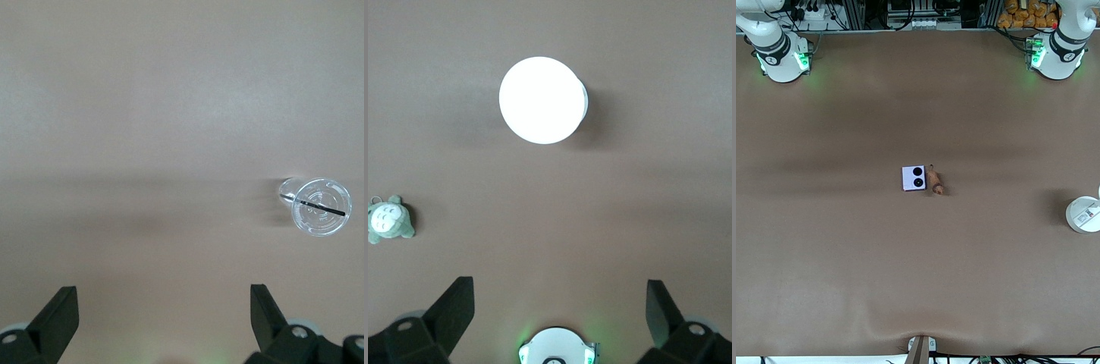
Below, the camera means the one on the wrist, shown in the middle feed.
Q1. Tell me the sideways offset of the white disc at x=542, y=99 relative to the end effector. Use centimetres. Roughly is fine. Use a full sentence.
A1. For the fingers to line up with the white disc at x=542, y=99, the hand should shift 4 centimetres left.

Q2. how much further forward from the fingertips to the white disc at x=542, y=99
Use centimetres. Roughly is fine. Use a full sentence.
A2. For the fingertips to be even with the white disc at x=542, y=99, the arm must advance 24 centimetres.

